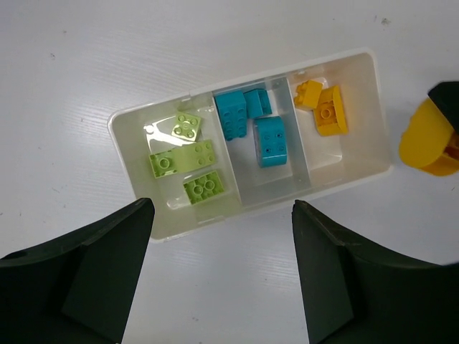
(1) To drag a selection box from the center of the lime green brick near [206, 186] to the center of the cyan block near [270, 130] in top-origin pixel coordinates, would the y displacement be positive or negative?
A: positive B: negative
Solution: B
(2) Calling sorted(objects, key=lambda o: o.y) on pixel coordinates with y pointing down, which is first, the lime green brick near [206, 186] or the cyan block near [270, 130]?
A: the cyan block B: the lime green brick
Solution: A
